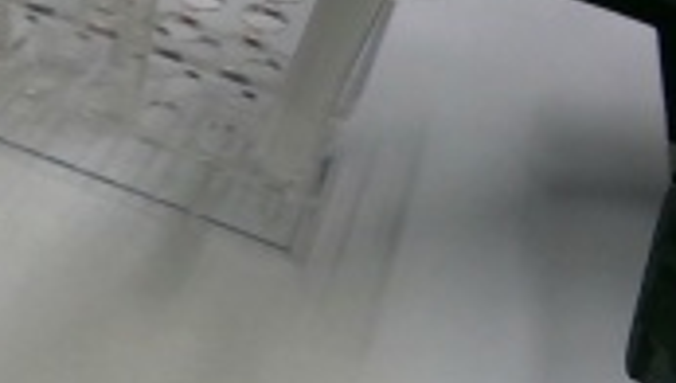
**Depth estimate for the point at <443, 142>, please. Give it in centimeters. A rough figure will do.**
40 cm

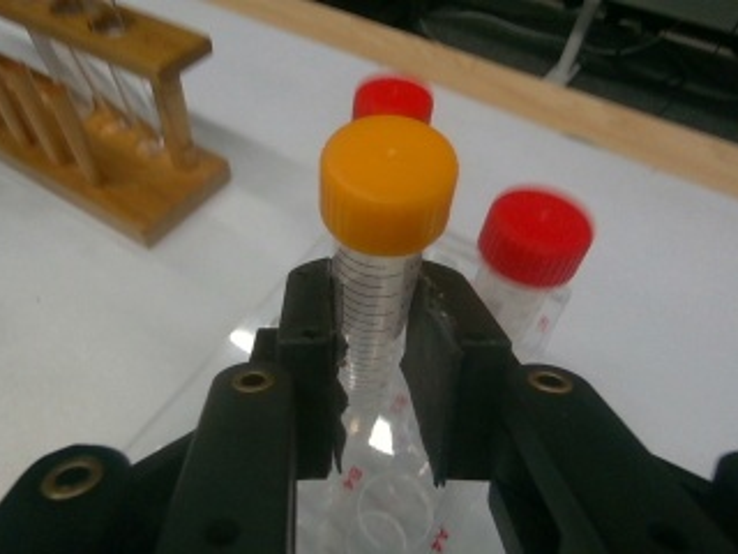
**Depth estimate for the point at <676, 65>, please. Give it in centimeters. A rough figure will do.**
170 cm

